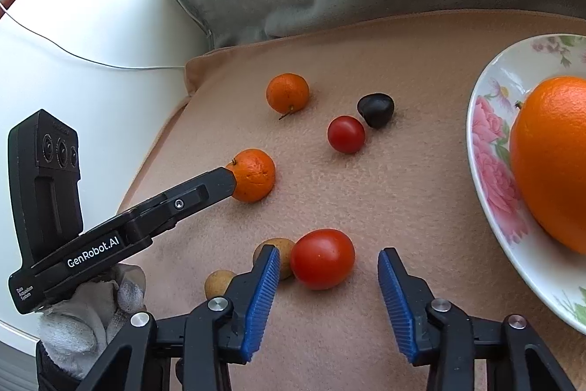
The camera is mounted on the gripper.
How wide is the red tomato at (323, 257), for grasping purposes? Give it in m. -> Roughly 0.033 m.
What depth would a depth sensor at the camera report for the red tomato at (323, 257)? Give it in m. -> Roughly 0.124 m.
